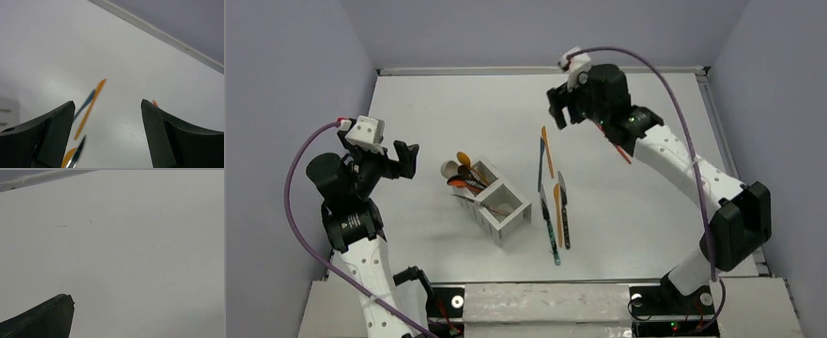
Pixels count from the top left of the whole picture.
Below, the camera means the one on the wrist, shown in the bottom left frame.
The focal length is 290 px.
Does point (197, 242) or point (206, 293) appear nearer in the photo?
point (206, 293)

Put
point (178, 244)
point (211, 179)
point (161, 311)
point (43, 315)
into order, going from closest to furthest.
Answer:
point (43, 315), point (161, 311), point (178, 244), point (211, 179)

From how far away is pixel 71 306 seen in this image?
6.02 inches

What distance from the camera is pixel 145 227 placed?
521 mm

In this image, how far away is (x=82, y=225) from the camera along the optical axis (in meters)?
0.55

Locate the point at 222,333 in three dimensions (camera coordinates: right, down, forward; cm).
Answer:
(15.7, 11.4, 38.4)

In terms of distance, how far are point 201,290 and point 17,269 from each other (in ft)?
1.03

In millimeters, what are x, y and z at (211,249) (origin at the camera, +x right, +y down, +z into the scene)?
(170, -8, 467)

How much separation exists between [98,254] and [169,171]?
0.802 ft

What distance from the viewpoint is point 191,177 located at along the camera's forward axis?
577 millimetres

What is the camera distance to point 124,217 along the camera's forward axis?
0.54 metres

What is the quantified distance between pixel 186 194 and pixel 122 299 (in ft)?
0.83

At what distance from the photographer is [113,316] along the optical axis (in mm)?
432

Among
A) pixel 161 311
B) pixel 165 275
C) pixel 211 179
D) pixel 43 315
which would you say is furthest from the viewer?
pixel 211 179

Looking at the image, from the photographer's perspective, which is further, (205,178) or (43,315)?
(205,178)

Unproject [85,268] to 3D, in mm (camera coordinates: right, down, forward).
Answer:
(-43, 25, 492)

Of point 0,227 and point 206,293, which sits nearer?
point 206,293

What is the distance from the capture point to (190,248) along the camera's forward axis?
477 millimetres

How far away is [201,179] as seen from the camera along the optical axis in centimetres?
56.9

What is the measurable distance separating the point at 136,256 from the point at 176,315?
5.04 inches

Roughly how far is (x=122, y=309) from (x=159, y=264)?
99mm

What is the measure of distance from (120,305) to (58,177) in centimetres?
36.1

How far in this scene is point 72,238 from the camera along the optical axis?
53.5cm
